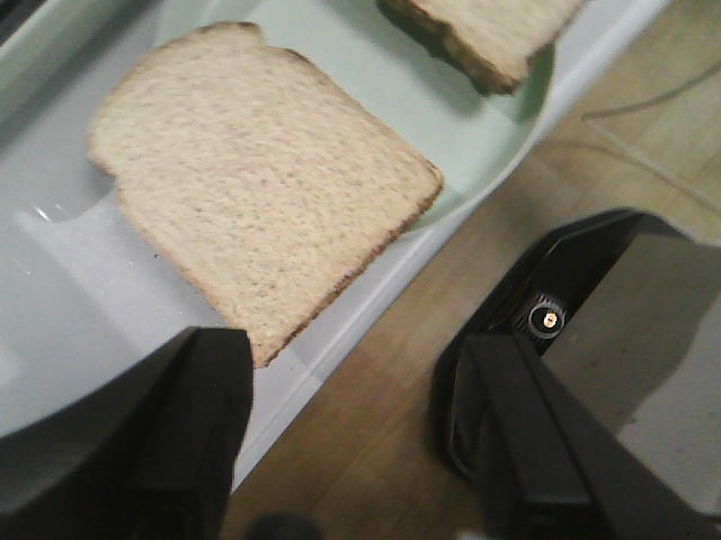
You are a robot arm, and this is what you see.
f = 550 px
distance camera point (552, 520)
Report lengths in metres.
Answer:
I'd say 0.072 metres.
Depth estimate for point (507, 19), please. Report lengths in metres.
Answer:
Roughly 0.234 metres from the viewpoint.
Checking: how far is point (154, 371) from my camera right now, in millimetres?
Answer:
Roughly 91 millimetres from the viewpoint.
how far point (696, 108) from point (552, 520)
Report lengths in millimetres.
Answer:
Around 1238 millimetres, point to point.
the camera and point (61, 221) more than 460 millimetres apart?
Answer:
No.
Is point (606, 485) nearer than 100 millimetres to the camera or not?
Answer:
Yes.
